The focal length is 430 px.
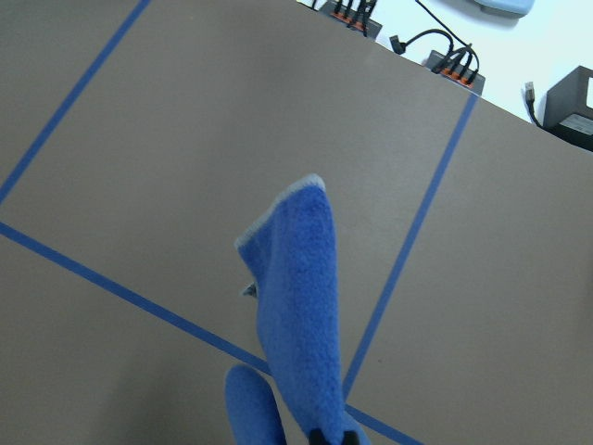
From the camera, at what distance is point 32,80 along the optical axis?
46.4 cm

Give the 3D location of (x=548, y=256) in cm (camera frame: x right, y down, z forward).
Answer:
(28.5, 4.0, 48.7)

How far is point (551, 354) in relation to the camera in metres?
0.458

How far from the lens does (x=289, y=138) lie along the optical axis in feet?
1.590

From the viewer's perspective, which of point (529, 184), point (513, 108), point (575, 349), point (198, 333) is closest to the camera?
point (198, 333)

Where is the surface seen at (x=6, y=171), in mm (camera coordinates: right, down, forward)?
(-297, -50, 435)

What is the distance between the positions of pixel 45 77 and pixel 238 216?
0.858 feet

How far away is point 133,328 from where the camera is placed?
1.352 feet

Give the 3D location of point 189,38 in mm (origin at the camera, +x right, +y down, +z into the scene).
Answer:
(-127, -214, 501)

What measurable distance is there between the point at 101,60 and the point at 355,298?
38.5cm

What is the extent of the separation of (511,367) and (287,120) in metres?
0.360

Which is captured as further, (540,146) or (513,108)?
(513,108)

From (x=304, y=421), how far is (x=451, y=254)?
384 mm

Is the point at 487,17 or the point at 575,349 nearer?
the point at 575,349

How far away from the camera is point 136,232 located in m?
0.436

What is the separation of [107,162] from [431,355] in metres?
0.392

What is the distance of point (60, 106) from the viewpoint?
18.13 inches

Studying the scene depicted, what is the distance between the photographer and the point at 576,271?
487 mm

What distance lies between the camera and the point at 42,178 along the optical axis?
43.8 centimetres

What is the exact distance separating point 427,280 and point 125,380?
318 mm

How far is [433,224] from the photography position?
480 millimetres

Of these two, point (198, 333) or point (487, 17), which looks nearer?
point (198, 333)

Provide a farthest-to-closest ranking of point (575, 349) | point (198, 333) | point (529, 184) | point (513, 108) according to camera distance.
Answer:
point (513, 108) > point (529, 184) > point (575, 349) > point (198, 333)
